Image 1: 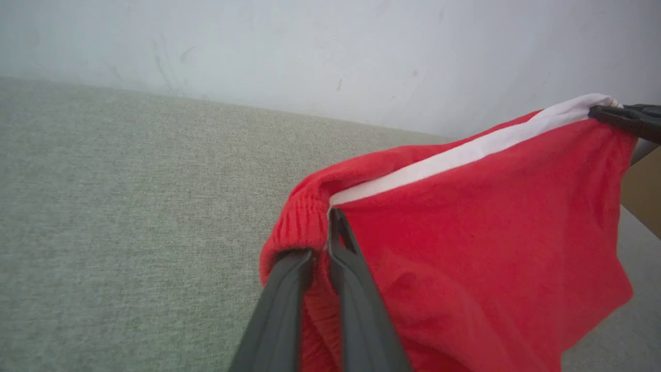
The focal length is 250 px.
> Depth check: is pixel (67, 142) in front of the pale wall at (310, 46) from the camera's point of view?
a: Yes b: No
a
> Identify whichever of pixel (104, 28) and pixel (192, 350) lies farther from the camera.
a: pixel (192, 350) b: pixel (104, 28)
b
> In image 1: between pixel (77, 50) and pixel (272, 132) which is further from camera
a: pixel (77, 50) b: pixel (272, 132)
a
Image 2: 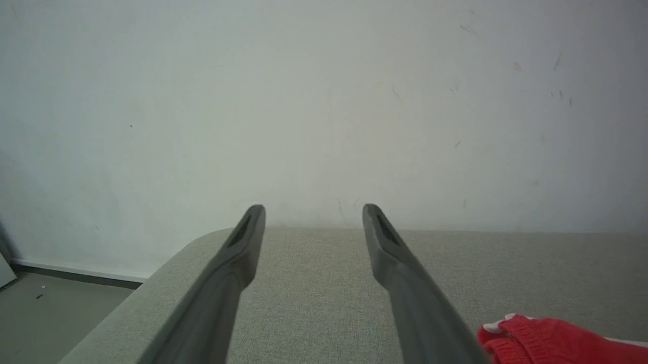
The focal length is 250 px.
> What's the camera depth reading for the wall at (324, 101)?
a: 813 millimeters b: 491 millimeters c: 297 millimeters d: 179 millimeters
b
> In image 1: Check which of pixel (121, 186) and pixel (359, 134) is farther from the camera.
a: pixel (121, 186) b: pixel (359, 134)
b
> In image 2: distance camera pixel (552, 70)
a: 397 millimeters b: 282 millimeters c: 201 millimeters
a
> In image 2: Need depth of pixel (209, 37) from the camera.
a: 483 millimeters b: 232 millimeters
a
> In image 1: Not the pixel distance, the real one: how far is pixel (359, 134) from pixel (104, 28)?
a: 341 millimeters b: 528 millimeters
a
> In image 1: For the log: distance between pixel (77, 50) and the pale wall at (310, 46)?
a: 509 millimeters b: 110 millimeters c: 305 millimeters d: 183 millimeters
c
